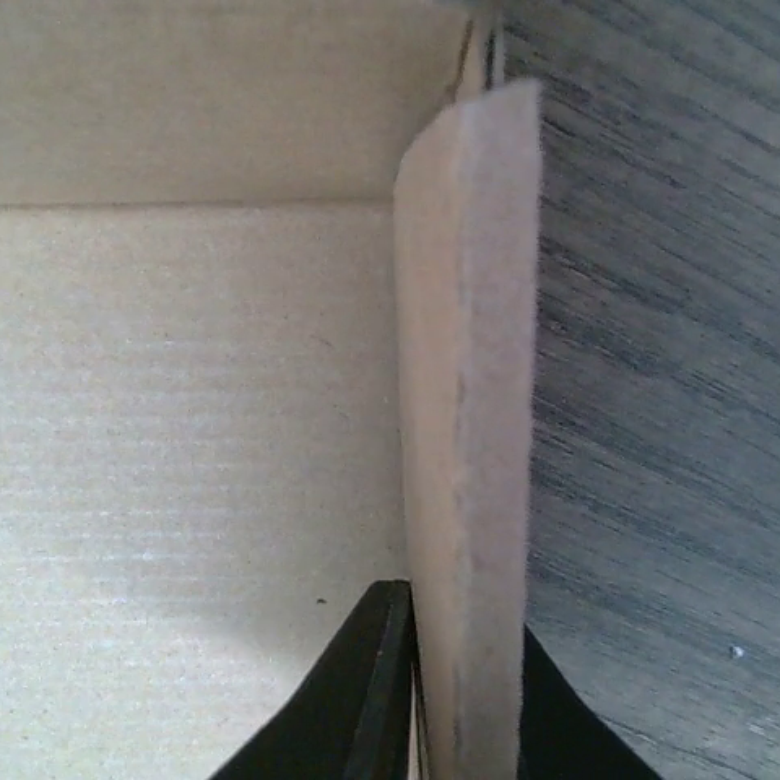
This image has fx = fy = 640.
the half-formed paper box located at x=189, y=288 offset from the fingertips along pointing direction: 0.021 m.
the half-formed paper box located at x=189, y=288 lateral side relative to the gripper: Left.
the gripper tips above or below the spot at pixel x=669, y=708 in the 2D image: Above.
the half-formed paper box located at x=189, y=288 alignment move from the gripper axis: 0.037 m left and 0.045 m up.
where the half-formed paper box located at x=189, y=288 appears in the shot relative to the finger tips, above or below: Above.
